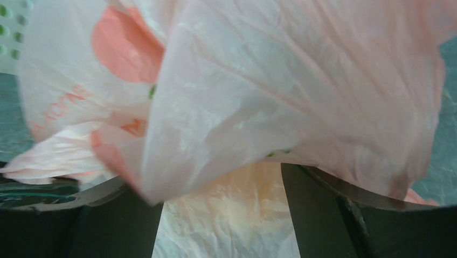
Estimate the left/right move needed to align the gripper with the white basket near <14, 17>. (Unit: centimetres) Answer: Roughly 17.3 centimetres left.
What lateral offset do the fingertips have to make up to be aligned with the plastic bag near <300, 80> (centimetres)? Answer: 3.8 centimetres right.
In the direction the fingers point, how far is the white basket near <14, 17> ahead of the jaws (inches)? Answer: Roughly 4.3 inches.
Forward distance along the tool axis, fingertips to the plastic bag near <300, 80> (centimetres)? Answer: Estimated 1.2 centimetres.
